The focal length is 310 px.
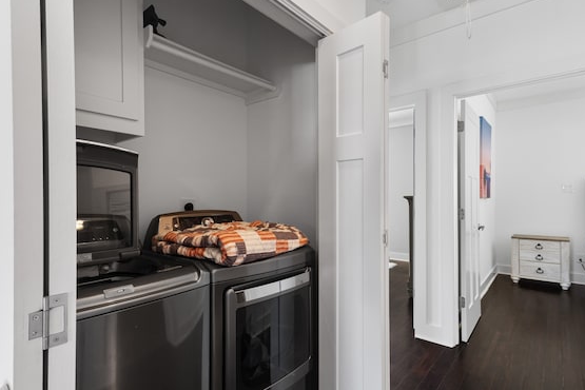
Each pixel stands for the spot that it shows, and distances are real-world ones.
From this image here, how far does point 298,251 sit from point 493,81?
2.11 meters

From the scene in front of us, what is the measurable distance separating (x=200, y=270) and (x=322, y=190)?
29.9 inches

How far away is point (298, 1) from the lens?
1.38 metres

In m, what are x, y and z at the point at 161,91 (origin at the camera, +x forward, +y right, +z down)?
(1.74, -0.75, -0.59)

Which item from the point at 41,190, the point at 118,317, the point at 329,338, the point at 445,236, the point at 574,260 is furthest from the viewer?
the point at 574,260

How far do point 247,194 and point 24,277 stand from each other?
5.47ft

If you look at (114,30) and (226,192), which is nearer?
(114,30)

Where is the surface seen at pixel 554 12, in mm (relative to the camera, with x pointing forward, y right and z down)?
(2261, 1800, -1255)

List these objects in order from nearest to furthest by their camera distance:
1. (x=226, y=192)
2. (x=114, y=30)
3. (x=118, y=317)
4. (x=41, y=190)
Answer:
(x=41, y=190)
(x=118, y=317)
(x=114, y=30)
(x=226, y=192)

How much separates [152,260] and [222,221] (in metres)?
0.63

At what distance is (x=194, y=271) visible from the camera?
3.62 ft

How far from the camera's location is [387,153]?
1419mm

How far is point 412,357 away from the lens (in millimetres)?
2448

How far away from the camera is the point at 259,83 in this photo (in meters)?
1.95

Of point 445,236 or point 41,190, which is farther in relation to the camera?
point 445,236

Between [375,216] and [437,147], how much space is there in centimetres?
164

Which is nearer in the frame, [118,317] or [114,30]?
[118,317]

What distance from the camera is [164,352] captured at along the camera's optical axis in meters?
0.97

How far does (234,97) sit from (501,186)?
477cm

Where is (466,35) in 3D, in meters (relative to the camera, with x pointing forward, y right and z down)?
(2.60, 1.39, -1.28)

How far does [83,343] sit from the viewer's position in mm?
777

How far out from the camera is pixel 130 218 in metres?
1.25

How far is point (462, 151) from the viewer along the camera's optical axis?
276 centimetres
